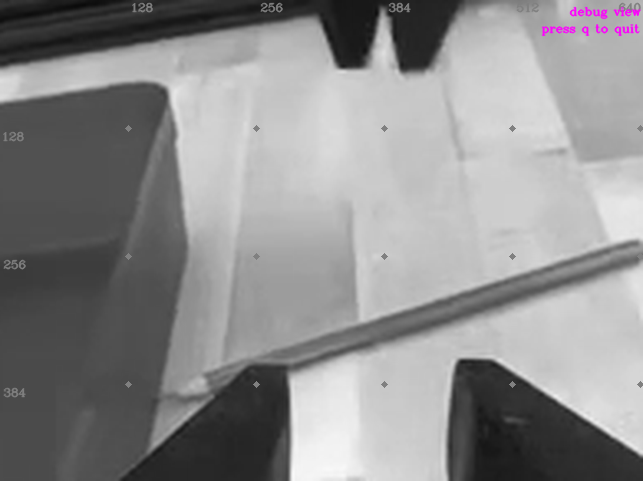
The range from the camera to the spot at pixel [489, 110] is 48.5 cm.
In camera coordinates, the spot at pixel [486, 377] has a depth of 10.3 cm.
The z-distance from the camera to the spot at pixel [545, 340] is 35.1 cm.
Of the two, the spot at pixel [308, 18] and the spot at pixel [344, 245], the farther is the spot at pixel [308, 18].
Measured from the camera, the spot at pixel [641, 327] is 34.8 cm away.
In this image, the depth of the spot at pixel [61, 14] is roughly 64.4 cm.
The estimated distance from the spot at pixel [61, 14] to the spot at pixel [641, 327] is 42.9 cm.
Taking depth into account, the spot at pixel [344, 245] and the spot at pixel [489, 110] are 11.4 cm apart.
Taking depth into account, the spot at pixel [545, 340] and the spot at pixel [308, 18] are 31.7 cm apart.
